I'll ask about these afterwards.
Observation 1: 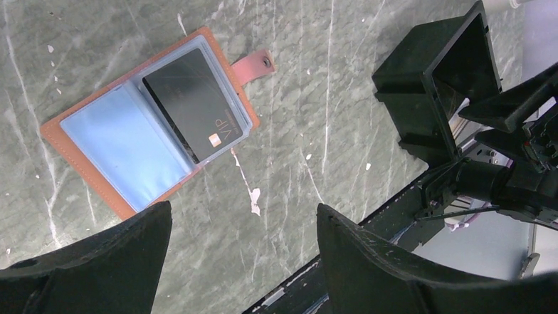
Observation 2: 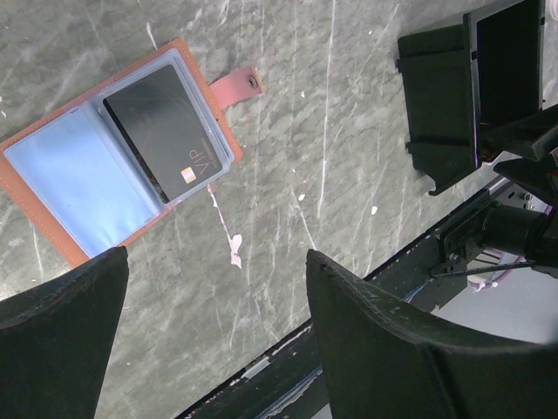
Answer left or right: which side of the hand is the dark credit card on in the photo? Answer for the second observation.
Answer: left
